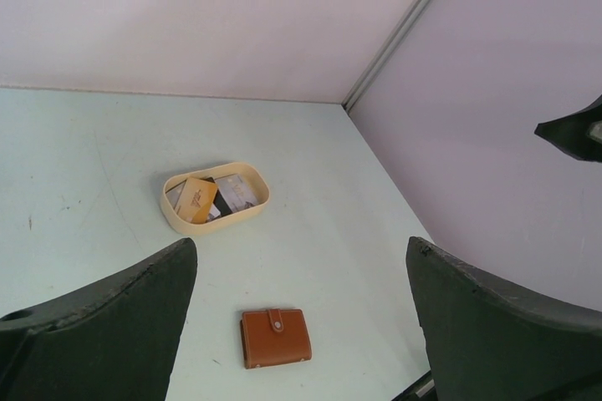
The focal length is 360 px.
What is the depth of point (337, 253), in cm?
71.8
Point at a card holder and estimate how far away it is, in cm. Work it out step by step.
Pixel: (274, 329)
Endpoints: (241, 340), (308, 333)
Size in the image = sqrt((308 - 241)**2 + (340 - 333)**2) = 67 px
Actual size ~ 10.7 cm
Depth = focal length * actual size / size in the image = 360 * 10.7 / 67 = 57.5 cm
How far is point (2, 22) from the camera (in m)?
0.520
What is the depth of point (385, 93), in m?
1.017
